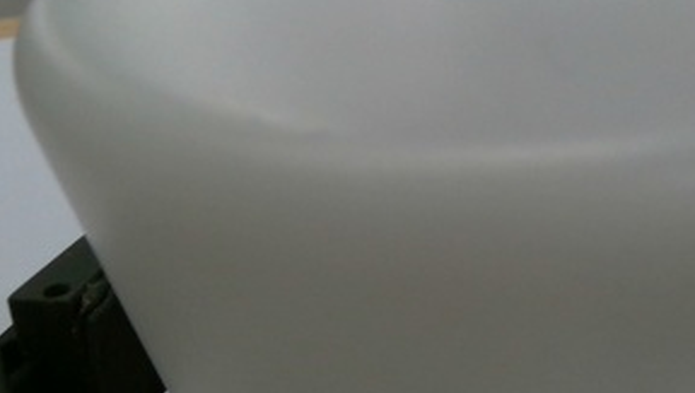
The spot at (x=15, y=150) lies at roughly 25 cm from the camera.
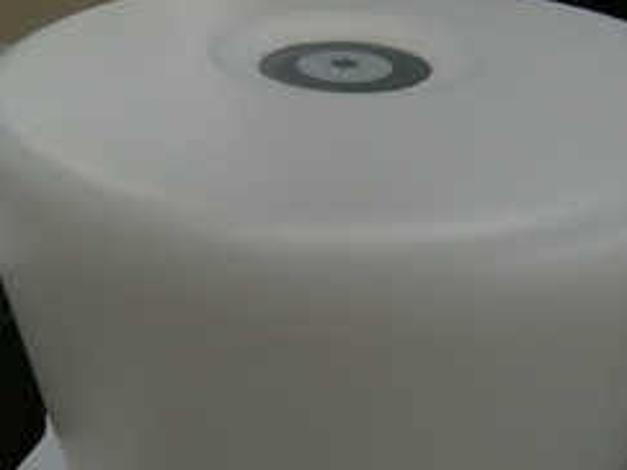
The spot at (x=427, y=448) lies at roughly 5 cm from the camera.
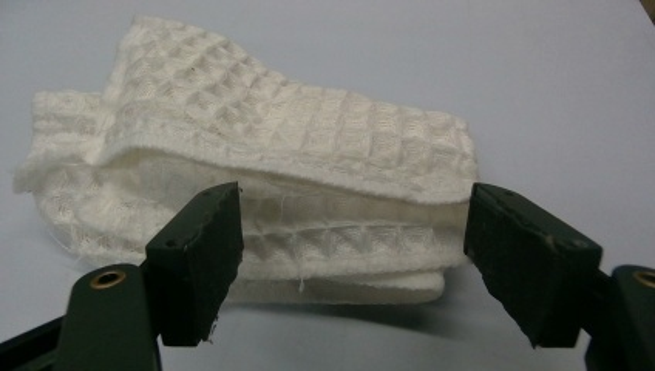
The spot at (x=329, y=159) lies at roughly 11 cm from the camera.
